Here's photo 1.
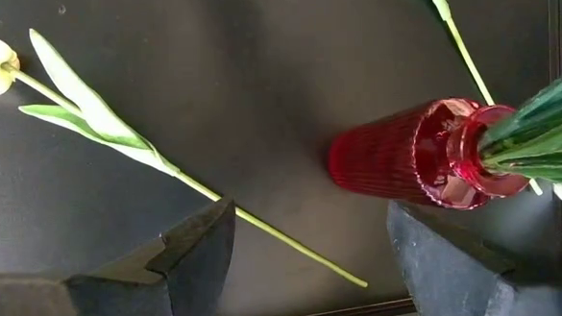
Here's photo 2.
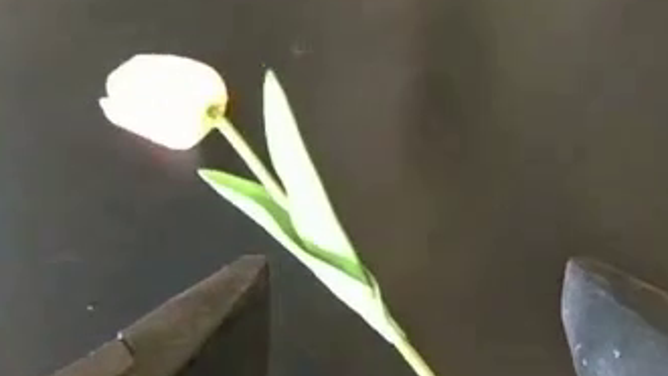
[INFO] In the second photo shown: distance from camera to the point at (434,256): 27.2 centimeters
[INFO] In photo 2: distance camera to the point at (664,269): 26.9 centimeters
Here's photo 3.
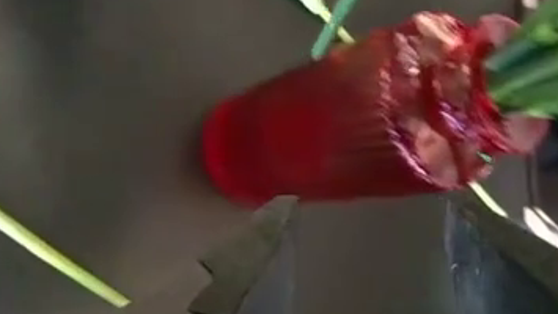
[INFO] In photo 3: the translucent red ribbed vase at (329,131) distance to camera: 15.3 centimeters
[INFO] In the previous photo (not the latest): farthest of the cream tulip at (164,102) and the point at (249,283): the cream tulip at (164,102)
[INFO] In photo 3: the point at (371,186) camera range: 14.9 centimeters
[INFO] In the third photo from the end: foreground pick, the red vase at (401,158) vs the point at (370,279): the red vase at (401,158)
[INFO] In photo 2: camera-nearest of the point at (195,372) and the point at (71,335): the point at (195,372)
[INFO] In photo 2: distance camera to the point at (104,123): 28.7 centimeters
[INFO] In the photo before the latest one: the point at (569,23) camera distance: 29.2 centimeters
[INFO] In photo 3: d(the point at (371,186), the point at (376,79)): 3.3 centimeters
